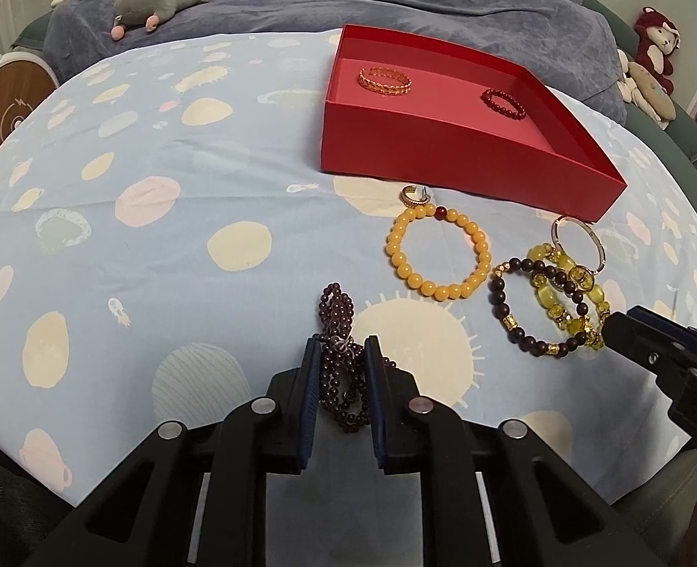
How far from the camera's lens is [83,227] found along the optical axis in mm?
148

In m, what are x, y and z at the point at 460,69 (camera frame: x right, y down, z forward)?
(0.144, -0.266, 0.306)

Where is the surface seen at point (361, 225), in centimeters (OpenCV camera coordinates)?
(0.7, -3.2, 17.1)

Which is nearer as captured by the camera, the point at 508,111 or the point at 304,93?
the point at 304,93

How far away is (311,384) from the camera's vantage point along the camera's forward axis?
9.3 centimetres

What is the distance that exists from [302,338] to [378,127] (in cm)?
12.0

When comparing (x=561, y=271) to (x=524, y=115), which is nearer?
(x=561, y=271)

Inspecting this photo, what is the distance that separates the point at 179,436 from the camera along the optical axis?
6.2 cm

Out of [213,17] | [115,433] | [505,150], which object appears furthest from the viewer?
[213,17]

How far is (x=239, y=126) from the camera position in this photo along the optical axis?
8.27 inches

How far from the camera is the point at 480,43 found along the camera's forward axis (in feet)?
2.264

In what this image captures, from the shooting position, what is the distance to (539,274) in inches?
6.42

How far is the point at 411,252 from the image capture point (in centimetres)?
16.6

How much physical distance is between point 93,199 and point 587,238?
0.380m

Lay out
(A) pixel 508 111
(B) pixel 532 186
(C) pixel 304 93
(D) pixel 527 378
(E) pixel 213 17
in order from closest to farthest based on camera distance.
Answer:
(D) pixel 527 378
(B) pixel 532 186
(C) pixel 304 93
(A) pixel 508 111
(E) pixel 213 17

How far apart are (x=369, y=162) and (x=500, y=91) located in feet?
0.980

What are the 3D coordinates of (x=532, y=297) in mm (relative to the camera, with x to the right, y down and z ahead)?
(109, 10, 161)

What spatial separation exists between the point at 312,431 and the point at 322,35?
517 mm

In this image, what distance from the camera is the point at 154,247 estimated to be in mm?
148

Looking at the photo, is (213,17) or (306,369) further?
(213,17)

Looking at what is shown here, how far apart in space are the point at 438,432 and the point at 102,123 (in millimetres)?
366

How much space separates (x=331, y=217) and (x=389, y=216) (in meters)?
0.034

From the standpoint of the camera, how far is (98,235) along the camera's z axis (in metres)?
0.147
